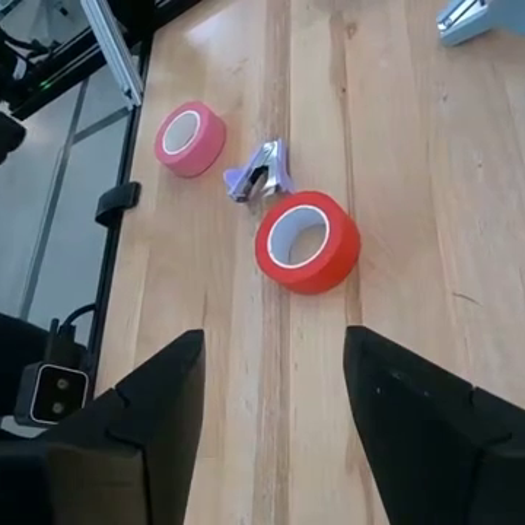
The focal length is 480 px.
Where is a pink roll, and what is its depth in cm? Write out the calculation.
Position in the image: (191, 133)
Edges: (167, 166), (213, 113)
Span in pixels = √((213 − 167)² + (166 − 113)²) = 70 px
Physical span ≈ 5.8 cm
Depth = focal length × physical span / span in pixels = 480 × 5.8 / 70 = 39.8 cm
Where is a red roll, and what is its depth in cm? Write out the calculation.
Position in the image: (305, 210)
Edges: (271, 209), (342, 280)
Span in pixels = √((342 − 271)² + (280 − 209)²) = 100 px
Physical span ≈ 6.4 cm
Depth = focal length × physical span / span in pixels = 480 × 6.4 / 100 = 30.7 cm
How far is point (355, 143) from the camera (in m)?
0.316
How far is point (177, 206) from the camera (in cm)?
41.0
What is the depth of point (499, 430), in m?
0.061
